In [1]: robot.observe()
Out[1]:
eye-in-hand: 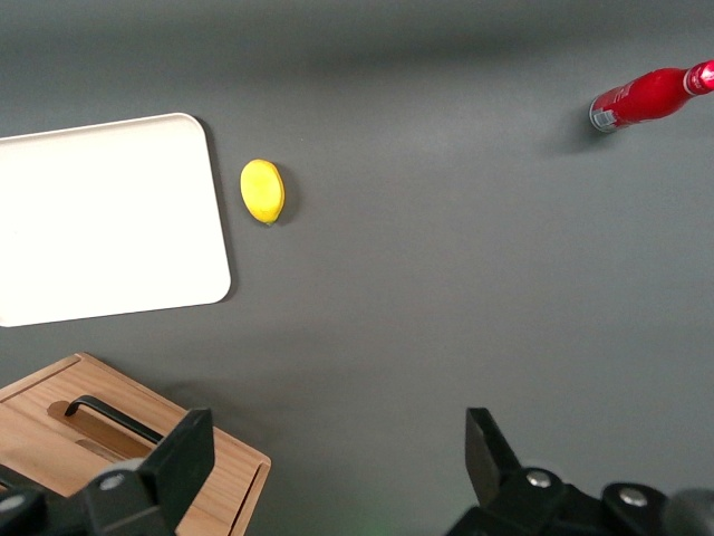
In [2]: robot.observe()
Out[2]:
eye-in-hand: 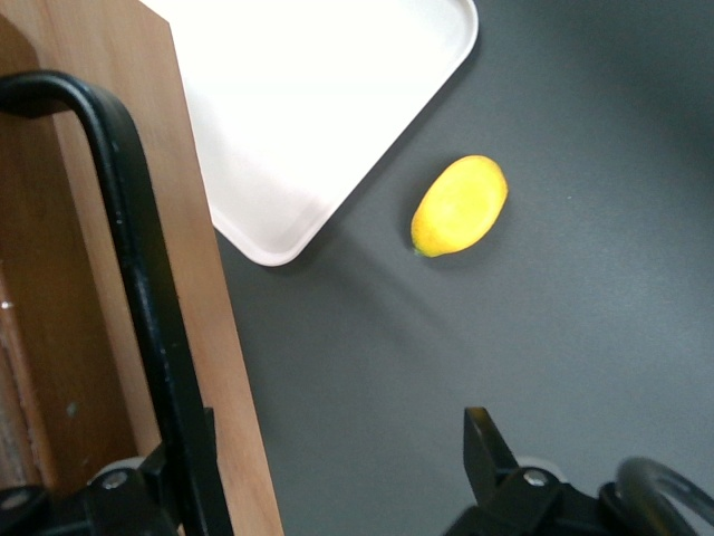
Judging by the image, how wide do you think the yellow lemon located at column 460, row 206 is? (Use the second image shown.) Around 0.054m, I'd say.
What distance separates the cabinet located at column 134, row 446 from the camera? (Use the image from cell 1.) Approximately 0.550m.
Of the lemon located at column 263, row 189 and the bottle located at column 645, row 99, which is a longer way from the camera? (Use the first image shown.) The lemon is further.
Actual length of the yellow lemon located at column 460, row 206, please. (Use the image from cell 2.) Best guess, 0.088m.
